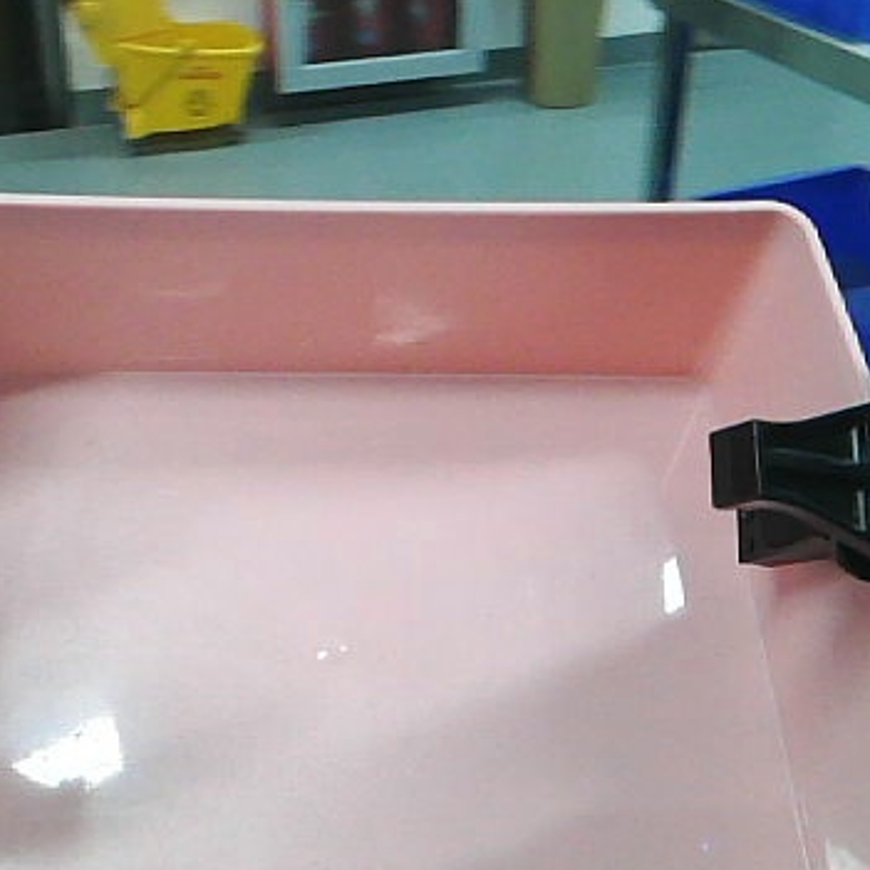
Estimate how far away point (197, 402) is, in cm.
46.7
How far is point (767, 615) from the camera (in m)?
0.426
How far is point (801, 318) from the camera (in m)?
0.411
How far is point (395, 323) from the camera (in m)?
0.456
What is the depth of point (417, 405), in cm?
47.5
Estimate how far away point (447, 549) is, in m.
0.438
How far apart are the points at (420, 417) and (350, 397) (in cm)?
2.8
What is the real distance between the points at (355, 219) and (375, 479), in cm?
10.5
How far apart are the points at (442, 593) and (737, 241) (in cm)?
16.1
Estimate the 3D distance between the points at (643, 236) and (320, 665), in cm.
18.2
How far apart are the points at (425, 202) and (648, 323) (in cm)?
10.7
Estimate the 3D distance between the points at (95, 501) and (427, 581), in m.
0.123
